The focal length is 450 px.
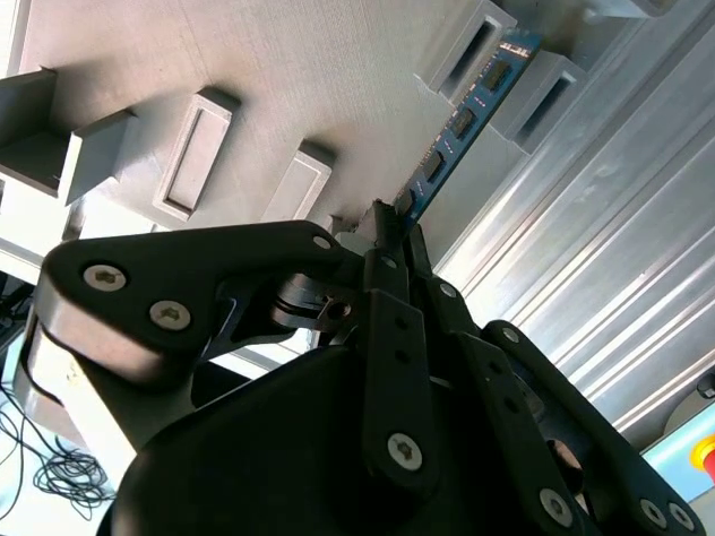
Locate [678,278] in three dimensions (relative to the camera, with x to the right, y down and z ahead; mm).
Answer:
(176, 6, 243)

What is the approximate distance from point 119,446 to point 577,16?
0.674 ft

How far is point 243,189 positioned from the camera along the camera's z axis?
0.21 meters

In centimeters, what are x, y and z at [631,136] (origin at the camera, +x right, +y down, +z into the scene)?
(12.6, -6.0, 20.3)

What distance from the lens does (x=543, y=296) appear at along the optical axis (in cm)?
25.0

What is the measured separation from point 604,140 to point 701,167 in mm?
52

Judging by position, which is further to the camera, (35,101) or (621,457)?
(35,101)

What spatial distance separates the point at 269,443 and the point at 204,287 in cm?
3.4

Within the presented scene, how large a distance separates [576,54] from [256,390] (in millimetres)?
186

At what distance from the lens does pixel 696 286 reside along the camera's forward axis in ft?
0.80

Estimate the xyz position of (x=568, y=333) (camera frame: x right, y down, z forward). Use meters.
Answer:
(0.124, 0.038, 0.263)

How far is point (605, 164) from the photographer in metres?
0.21

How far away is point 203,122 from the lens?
0.19 meters

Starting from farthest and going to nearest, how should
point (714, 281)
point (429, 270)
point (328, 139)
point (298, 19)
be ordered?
point (714, 281), point (328, 139), point (298, 19), point (429, 270)

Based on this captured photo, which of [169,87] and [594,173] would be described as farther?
[594,173]

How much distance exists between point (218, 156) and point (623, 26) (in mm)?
179

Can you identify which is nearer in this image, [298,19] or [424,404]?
[424,404]

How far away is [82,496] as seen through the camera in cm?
157.8

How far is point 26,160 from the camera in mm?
181

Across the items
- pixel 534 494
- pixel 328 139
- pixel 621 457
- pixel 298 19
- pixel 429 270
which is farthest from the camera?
pixel 328 139

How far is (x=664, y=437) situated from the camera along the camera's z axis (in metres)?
0.27

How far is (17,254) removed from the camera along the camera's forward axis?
0.803 ft
